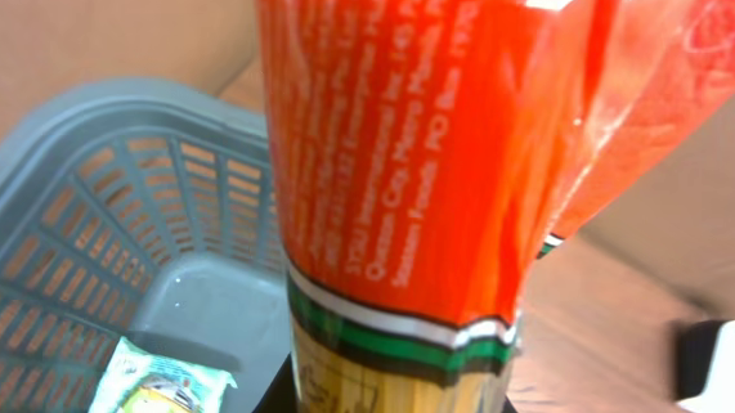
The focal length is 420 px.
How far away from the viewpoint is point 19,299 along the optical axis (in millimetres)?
294

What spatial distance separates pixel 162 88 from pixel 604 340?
624 mm

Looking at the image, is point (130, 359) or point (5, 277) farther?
point (130, 359)

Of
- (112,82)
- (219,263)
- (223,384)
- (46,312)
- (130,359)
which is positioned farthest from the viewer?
(219,263)

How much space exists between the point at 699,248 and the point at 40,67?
89.2cm

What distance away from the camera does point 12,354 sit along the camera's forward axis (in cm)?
31.6

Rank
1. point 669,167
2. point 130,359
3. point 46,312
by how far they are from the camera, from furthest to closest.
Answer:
1. point 669,167
2. point 130,359
3. point 46,312

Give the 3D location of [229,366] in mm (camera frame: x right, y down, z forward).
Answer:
(-145, 167, 440)

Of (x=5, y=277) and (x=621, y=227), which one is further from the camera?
(x=621, y=227)

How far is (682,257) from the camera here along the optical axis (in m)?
0.60

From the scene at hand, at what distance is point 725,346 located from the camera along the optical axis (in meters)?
0.53

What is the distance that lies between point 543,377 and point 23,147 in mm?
584

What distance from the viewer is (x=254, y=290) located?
47.6 centimetres

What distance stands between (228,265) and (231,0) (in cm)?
35.4

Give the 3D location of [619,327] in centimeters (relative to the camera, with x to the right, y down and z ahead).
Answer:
(36.7, 17.6, 60.0)

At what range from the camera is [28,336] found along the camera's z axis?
1.056 feet

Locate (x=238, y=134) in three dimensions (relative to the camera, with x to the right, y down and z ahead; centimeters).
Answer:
(-8.3, -4.7, 27.1)

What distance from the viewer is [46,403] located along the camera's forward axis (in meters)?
0.35

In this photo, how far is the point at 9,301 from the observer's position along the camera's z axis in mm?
286

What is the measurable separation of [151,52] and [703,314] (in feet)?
2.94

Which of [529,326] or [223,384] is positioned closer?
[223,384]

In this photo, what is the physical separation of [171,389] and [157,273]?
0.12m

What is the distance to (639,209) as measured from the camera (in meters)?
0.58
